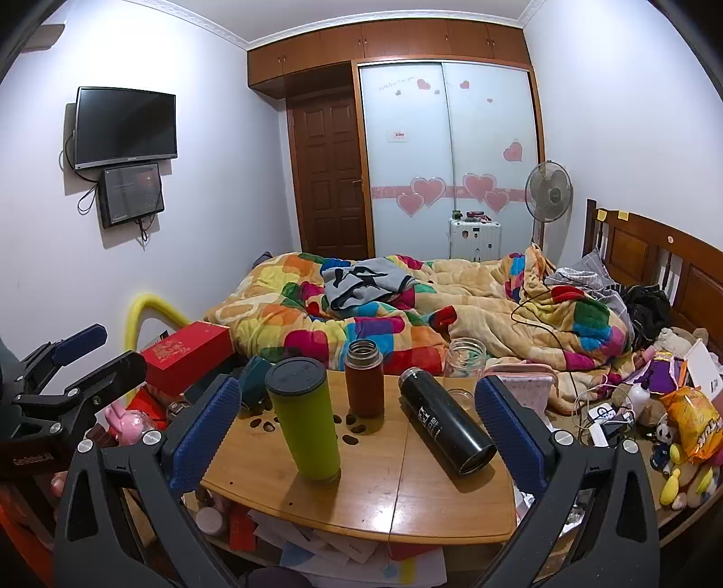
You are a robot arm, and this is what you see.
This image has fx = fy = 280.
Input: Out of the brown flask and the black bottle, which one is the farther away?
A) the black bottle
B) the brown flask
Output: B) the brown flask
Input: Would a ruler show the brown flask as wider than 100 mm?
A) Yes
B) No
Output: B) No
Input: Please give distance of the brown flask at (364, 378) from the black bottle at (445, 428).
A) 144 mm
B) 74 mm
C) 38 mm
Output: A) 144 mm
